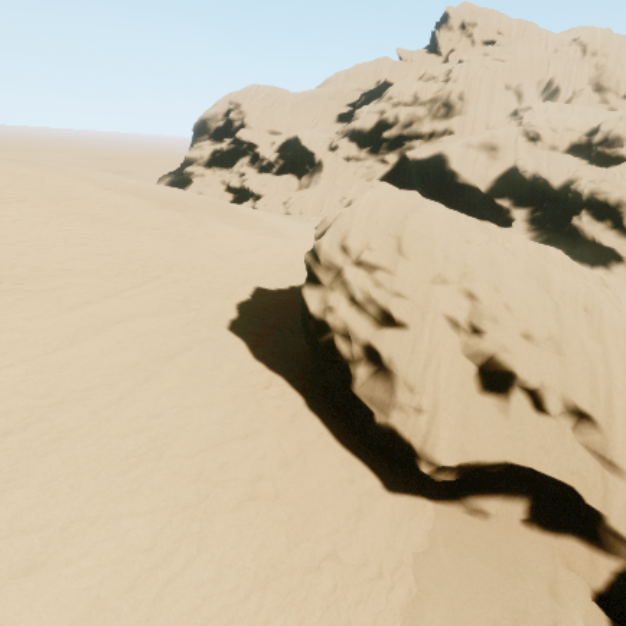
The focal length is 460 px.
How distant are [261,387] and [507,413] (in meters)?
4.64

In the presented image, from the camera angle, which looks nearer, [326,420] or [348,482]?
[348,482]

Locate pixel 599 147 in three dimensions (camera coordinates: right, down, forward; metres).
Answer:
(20.81, -12.01, 31.15)

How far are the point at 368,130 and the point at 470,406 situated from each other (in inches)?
1801

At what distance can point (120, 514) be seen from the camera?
6051mm

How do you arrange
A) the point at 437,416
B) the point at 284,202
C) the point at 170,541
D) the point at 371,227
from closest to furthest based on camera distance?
the point at 170,541, the point at 437,416, the point at 371,227, the point at 284,202

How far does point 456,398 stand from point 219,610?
14.6 feet

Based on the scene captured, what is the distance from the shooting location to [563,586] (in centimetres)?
660

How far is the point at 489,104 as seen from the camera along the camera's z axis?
4329 centimetres

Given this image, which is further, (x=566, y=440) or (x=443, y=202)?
(x=443, y=202)

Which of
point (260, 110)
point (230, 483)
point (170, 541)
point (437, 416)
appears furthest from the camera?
point (260, 110)

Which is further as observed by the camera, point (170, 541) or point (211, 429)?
point (211, 429)

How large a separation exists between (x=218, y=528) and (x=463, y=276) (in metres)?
5.56

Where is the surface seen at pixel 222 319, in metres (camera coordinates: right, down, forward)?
(-2.17, 0.11, 11.54)

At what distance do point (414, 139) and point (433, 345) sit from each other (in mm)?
42367

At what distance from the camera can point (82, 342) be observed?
8753mm

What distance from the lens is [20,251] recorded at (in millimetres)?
11384

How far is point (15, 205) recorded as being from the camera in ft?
47.3

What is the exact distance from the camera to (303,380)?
1019cm

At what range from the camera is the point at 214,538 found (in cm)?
617

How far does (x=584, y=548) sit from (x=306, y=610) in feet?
14.6

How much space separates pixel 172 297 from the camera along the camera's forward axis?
11.6 m

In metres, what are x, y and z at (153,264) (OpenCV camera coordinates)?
(-4.40, -1.40, 13.17)
